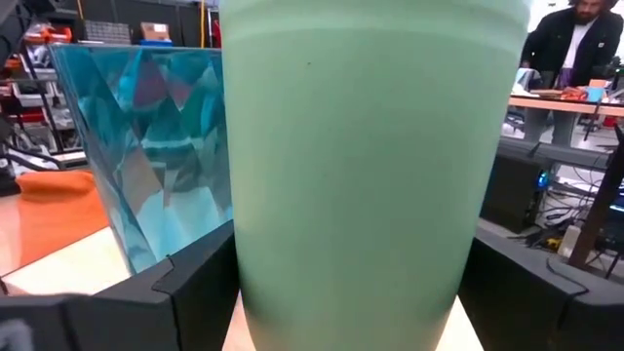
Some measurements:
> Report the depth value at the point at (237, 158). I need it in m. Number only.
0.074
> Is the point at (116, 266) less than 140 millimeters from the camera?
No.
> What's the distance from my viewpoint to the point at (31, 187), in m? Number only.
0.418
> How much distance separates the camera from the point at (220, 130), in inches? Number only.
6.8
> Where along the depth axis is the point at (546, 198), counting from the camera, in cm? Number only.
219.0
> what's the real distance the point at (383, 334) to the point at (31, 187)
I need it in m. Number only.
0.524
